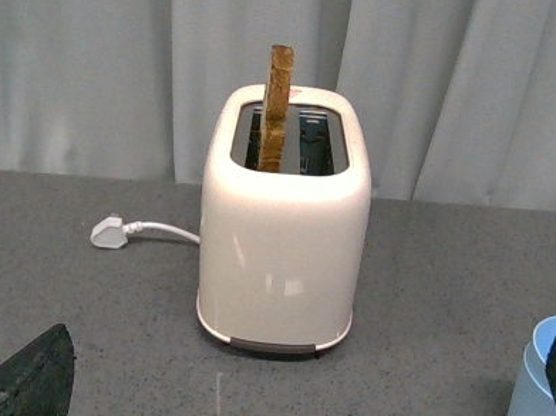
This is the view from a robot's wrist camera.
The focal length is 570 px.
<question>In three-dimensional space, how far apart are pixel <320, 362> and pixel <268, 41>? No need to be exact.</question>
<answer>354 millimeters</answer>
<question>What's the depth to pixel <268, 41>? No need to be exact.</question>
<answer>634 millimeters</answer>
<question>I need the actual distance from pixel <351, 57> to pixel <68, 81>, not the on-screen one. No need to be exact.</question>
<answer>332 millimeters</answer>
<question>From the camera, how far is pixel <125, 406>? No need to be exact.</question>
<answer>418 millimeters</answer>
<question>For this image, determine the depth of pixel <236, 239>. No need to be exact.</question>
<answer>417 millimeters</answer>
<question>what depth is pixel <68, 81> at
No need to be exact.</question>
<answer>674 millimeters</answer>
